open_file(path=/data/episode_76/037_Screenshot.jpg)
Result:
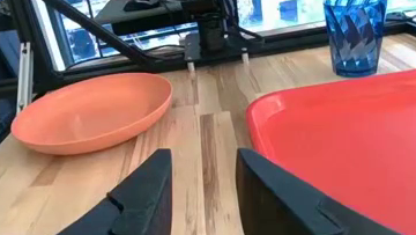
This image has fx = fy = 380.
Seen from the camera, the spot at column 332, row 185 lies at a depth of 37.3cm.
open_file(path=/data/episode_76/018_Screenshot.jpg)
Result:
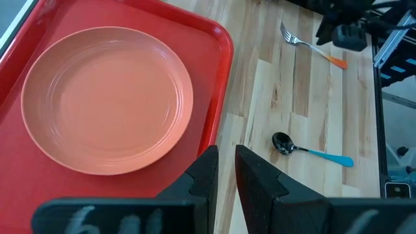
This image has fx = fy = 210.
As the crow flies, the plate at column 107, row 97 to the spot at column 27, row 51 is 15.0cm.
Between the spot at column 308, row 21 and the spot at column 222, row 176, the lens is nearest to the spot at column 222, row 176.
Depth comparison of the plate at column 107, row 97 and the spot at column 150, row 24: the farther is the spot at column 150, row 24.
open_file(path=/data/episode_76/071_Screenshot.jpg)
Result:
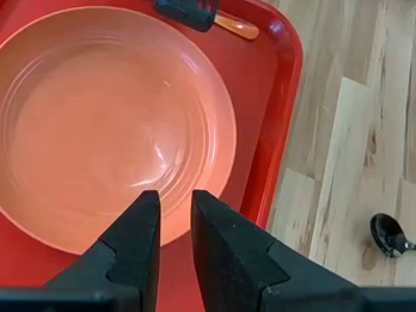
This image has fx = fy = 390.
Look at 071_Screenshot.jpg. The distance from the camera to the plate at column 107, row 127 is 38.3cm.
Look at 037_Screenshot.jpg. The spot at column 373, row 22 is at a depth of 55.6cm.
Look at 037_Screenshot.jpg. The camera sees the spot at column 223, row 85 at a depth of 65.1cm.
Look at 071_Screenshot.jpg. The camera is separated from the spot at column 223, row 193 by 40.8cm.
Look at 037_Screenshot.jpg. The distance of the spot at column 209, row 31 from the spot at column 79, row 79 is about 29.1cm.
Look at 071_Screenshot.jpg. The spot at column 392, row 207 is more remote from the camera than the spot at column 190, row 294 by 10.9cm.
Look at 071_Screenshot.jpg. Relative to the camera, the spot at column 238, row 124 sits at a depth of 44.0cm.
